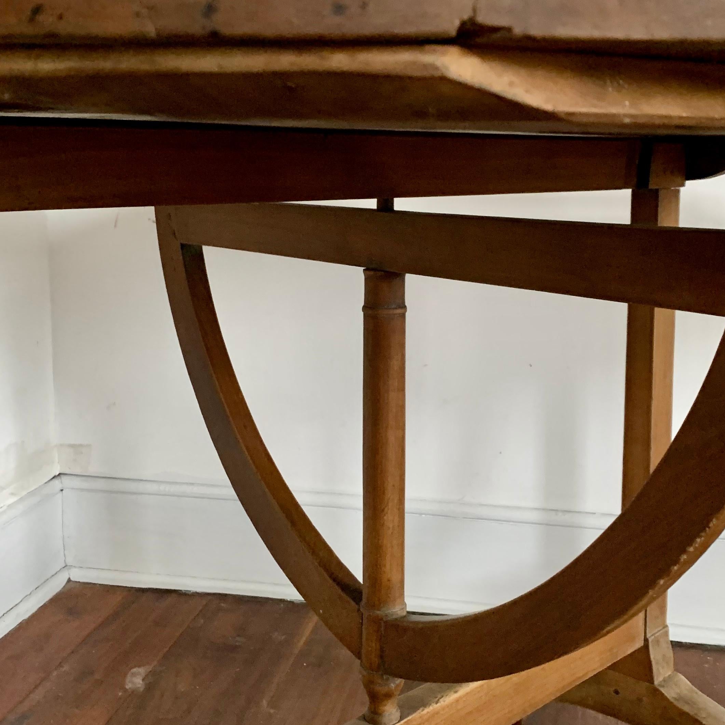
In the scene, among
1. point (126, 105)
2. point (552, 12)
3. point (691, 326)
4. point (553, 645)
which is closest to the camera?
point (552, 12)

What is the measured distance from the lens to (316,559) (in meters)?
0.86

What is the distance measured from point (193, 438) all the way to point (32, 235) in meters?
0.39

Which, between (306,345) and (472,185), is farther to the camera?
(306,345)

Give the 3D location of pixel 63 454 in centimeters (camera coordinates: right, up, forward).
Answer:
(-48, -15, 140)

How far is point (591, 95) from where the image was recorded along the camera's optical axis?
285 mm

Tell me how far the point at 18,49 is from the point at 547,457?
3.43 feet

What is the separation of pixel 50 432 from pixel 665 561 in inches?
43.5

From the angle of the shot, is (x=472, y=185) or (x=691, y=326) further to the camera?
(x=691, y=326)

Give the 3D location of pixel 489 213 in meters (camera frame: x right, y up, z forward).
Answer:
(0.18, 0.21, 1.19)

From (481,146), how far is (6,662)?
0.94 metres

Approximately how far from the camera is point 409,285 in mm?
1230

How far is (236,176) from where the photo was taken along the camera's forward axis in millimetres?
532

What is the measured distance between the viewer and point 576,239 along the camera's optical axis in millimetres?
569

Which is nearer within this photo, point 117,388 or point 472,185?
point 472,185

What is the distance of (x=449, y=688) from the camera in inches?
31.8

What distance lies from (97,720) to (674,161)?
900mm

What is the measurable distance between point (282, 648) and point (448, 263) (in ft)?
2.43

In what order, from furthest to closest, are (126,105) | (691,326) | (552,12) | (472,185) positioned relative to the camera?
(691,326) > (472,185) > (126,105) > (552,12)

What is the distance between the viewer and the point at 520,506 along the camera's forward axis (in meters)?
1.25

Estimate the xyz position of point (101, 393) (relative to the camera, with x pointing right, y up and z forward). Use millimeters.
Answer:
(-410, -48, 1370)

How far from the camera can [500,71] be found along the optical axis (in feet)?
0.89

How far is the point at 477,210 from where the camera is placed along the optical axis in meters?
1.22
